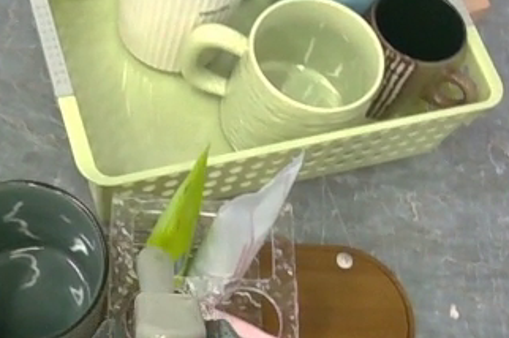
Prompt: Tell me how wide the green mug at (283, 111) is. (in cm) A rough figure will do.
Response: Around 12 cm, I'd say.

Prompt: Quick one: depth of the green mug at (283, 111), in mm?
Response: 437 mm.

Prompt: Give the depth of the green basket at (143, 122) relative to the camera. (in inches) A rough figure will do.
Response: Roughly 20 in.

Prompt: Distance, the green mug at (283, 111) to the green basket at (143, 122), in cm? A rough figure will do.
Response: 12 cm or so.

